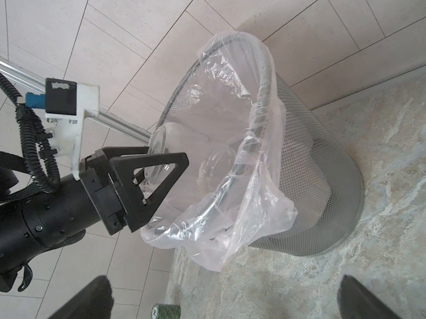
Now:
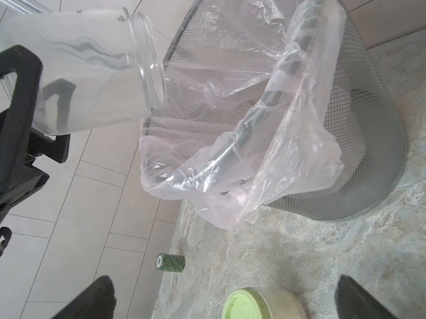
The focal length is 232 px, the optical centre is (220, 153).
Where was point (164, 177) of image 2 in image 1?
[162, 230]
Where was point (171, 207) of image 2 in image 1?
[164, 255]
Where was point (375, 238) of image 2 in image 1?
[348, 268]
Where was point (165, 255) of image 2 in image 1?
[160, 305]
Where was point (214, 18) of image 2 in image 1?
[197, 93]
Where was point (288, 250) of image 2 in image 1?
[277, 288]
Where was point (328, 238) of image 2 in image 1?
[310, 272]
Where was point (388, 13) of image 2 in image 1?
[335, 79]
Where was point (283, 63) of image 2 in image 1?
[245, 145]
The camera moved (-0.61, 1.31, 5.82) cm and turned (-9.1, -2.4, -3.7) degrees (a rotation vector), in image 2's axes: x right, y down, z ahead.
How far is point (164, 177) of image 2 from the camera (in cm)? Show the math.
In image 1: (162, 230)
Lens distortion: small, but non-square pixels can throw off triangulation
Depth by eye ≈ 20.7 cm
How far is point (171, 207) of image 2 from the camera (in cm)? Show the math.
In image 1: (164, 255)
Lens distortion: small, but non-square pixels can throw off triangulation
Depth by eye ≈ 78.6 cm
